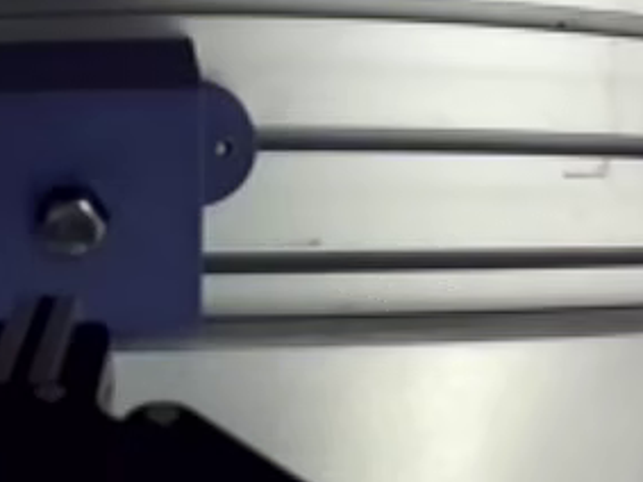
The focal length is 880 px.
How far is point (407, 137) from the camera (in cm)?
32.5
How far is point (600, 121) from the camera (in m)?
0.319
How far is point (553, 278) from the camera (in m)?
0.348
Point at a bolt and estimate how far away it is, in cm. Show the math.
Location: (69, 221)
Opposite edges: (37, 222), (105, 222)
Apparent size = 105 - 37 = 68 px
Actual size ~ 1.9 cm
Depth = focal length * actual size / apparent size = 880 * 1.9 / 68 = 24.6 cm
